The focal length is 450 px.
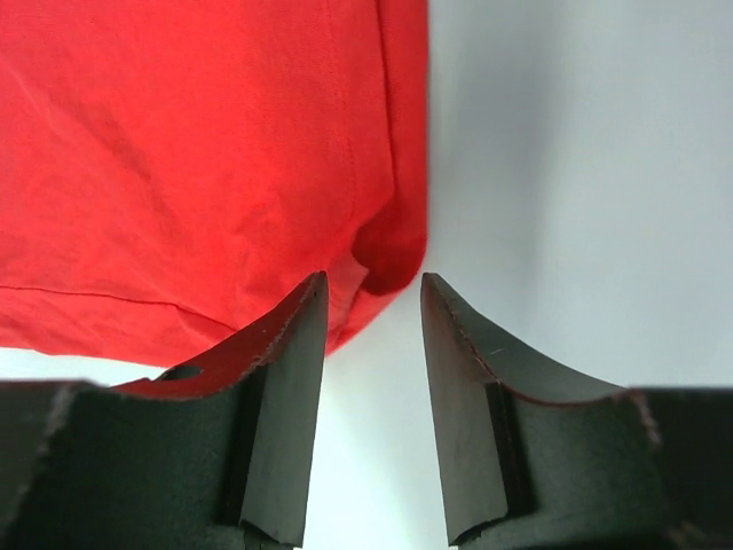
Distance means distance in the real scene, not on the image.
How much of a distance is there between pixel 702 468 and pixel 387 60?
143 mm

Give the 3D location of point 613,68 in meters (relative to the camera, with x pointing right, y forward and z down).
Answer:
(0.085, 0.139, -0.073)

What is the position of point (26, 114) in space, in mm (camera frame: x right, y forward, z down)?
(-142, 179, -72)

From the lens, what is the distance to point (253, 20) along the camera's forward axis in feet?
0.46

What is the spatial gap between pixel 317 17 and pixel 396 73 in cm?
3.1

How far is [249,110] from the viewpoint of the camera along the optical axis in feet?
0.51

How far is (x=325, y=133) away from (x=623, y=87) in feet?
0.34

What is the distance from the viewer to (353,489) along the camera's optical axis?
9.62 inches

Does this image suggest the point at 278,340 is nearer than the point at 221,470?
No

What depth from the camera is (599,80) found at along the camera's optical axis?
0.14 metres

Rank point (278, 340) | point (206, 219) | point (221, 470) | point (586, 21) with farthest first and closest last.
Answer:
1. point (206, 219)
2. point (586, 21)
3. point (278, 340)
4. point (221, 470)

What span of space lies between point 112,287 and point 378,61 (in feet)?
0.51

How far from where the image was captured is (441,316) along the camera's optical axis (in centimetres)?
11.5

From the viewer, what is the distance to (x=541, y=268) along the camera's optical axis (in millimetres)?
173

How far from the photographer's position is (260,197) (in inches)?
6.60

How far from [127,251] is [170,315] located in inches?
1.35

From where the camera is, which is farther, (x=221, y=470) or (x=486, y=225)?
(x=486, y=225)

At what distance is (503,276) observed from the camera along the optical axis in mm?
178

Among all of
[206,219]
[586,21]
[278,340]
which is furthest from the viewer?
[206,219]

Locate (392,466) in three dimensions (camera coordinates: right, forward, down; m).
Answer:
(0.016, 0.231, 0.099)

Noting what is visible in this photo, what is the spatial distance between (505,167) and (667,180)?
0.06 meters

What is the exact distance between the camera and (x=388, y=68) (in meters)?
0.14
